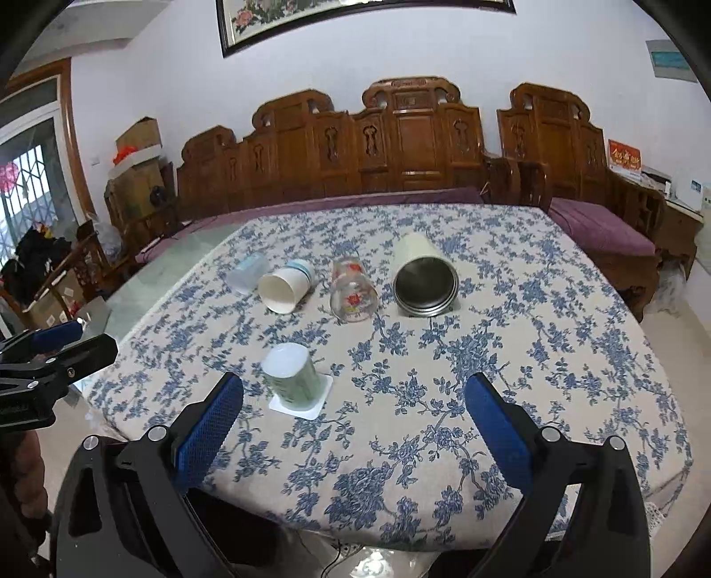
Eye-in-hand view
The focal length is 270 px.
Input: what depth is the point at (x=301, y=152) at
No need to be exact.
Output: Estimated at 141cm.
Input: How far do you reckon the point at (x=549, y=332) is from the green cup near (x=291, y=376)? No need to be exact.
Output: My estimate is 33cm.
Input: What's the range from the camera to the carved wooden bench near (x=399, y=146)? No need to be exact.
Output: Somewhere near 127cm.
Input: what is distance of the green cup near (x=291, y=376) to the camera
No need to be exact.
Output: 25cm, roughly.
